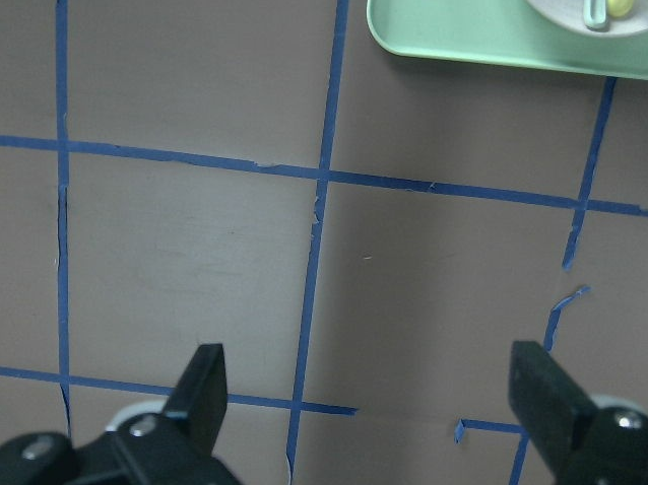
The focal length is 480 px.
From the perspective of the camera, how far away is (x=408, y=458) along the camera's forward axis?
49.8 centimetres

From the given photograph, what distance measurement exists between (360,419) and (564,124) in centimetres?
34.5

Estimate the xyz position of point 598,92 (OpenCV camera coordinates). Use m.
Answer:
(0.240, -0.131, 0.410)

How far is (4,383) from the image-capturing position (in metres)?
0.494

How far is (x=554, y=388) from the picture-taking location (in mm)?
115

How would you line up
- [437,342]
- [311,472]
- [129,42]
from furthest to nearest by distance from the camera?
[311,472], [437,342], [129,42]

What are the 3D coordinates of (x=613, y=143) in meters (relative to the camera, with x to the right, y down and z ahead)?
(0.259, -0.089, 0.419)

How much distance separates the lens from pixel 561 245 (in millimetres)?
441

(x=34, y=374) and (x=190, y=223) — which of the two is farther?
(x=34, y=374)

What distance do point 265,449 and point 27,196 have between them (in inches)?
13.52

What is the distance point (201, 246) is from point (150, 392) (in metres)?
0.167

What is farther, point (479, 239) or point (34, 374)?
point (34, 374)

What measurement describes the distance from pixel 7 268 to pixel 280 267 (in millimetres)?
266

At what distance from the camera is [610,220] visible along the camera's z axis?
0.434 m

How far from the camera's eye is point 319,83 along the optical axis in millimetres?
416

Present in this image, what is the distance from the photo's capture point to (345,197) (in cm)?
43.8

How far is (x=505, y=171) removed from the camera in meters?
0.428

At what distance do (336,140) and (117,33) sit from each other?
0.211m

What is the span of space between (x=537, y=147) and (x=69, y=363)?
500mm

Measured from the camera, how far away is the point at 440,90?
41.4 cm

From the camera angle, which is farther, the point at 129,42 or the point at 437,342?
the point at 437,342

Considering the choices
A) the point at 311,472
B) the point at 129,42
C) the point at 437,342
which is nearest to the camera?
the point at 129,42

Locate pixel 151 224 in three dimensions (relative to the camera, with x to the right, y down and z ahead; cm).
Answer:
(-16.2, -1.7, 45.0)
